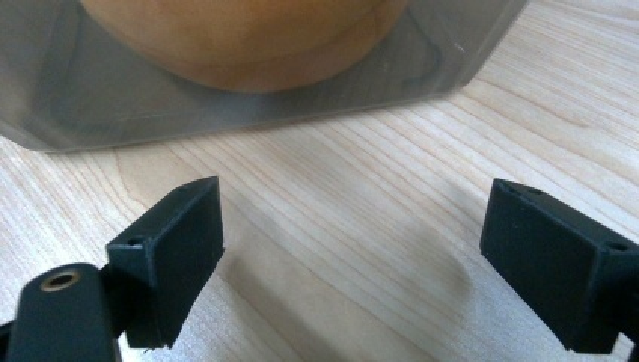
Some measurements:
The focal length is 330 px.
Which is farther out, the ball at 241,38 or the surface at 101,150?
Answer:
the surface at 101,150
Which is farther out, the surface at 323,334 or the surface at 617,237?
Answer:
the surface at 323,334
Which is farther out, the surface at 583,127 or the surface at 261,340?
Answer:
the surface at 583,127
